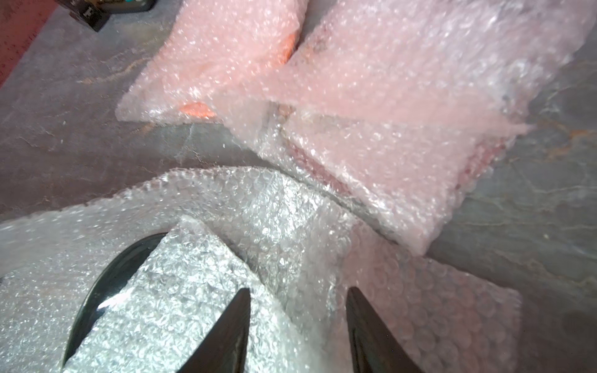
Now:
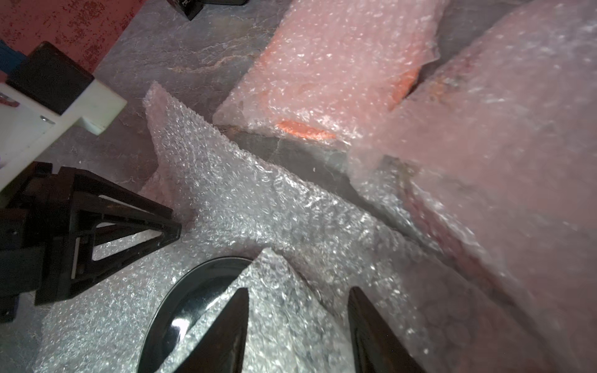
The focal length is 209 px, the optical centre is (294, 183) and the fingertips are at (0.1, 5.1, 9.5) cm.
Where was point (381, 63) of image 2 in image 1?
[260, 38]
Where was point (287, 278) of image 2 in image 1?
[204, 238]
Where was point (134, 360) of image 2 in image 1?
[62, 361]
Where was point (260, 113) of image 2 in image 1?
[161, 101]
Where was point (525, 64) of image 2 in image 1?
[361, 22]
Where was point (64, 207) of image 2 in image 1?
out of view
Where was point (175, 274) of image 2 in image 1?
[102, 267]
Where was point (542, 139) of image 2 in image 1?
[371, 74]
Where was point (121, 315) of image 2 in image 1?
[49, 320]
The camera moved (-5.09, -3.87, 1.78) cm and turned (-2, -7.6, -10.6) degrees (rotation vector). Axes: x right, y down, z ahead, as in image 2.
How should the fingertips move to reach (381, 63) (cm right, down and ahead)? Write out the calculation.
In image 1: (260, 38)
Lens distortion: small
With the camera's turn undone = (260, 38) rotated by (2, 7.6, 10.6) degrees = (316, 26)
Shift in x = 316 − 381 = -65 px
Pixels from centre = 316 − 294 = 22 px
Depth = (focal length × move right − pixels from centre × move ahead) / shift = (209 × (-5.09) − 22 × 1.78) / (-65) = (-1063.81 − 39.16) / (-65) = -1102.97 / (-65) = 17.0 cm
Right of the camera ≈ 7.1 cm
Down from the camera ≈ -9.1 cm
From the fingertips = (right, down, depth) − fingertips = (7.1, -9.1, 17.0) − (0.1, 5.1, 9.5) = (7.0, -14.2, 7.5) cm
Would the fingertips close on that exact spot? no
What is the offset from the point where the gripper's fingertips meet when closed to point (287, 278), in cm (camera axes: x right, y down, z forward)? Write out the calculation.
In image 1: (204, 238)
Lens distortion: small
With the camera's turn undone = (204, 238) rotated by (2, 7.6, 10.6) degrees = (228, 214)
Shift in y = 214 − 278 = -64 px
Pixels from centre = 214 − 183 = 31 px
Depth = (focal length × move down − pixels from centre × move ahead) / shift = (209 × (-3.87) − 31 × 1.78) / (-64) = (-808.83 − 55.18) / (-64) = -864.01 / (-64) = 13.5 cm
Right of the camera ≈ -0.4 cm
Down from the camera ≈ 5.7 cm
From the fingertips = (right, down, depth) − fingertips = (-0.4, 5.7, 13.5) − (0.1, 5.1, 9.5) = (-0.5, 0.6, 4.0) cm
Would the fingertips close on that exact spot? no
